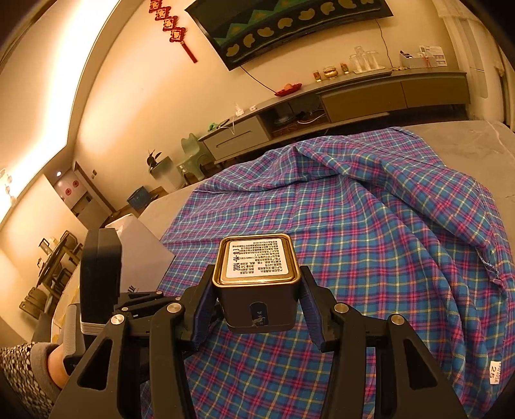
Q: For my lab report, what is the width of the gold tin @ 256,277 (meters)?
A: 0.043 m.
